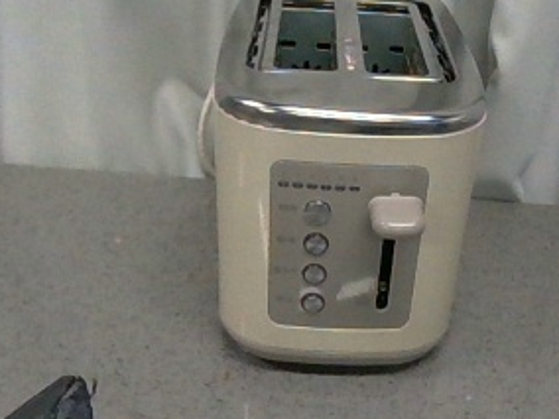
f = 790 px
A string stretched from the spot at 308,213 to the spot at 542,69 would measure 11.4 in.
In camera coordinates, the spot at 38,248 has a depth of 24.3 in.
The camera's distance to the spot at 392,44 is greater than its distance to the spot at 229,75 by 3.9 in.
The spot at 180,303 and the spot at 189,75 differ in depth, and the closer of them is the spot at 180,303.
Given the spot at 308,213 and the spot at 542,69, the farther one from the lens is the spot at 542,69.
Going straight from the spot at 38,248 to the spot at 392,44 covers 12.2 in.
